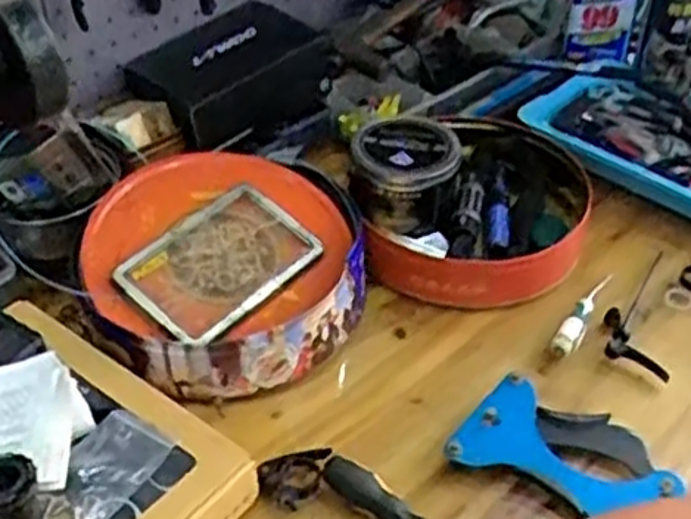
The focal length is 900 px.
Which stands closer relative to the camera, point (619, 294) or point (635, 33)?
point (619, 294)

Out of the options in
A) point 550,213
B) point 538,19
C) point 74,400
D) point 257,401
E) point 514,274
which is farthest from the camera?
point 538,19

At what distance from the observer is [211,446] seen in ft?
2.512

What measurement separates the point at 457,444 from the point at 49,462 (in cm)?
34.7

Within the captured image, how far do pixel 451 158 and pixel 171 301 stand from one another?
0.353 metres

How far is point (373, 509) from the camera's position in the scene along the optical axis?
2.508 feet

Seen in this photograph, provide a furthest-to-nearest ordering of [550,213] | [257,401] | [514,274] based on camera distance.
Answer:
[550,213], [514,274], [257,401]

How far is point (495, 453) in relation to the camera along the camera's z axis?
80.1 cm

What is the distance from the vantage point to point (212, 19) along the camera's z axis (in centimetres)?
107.5

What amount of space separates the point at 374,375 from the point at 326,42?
46.3 cm

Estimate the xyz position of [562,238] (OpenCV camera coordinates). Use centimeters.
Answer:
(25.3, -2.5, 105.1)

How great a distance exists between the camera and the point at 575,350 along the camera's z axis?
0.905 meters

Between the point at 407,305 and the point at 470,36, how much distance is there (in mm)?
475

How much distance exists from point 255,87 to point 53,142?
0.890ft

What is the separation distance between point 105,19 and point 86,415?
495mm

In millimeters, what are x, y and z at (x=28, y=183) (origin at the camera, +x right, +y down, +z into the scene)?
(-340, -81, 968)

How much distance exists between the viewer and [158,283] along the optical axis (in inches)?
34.90

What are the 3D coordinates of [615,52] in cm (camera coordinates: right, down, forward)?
(36.4, -27.9, 121.4)

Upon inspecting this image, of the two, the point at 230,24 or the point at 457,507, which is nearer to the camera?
the point at 457,507

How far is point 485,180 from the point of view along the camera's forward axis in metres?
1.097

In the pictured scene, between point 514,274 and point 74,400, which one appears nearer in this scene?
point 74,400

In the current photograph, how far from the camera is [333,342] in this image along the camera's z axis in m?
0.898

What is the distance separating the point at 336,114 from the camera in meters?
1.170
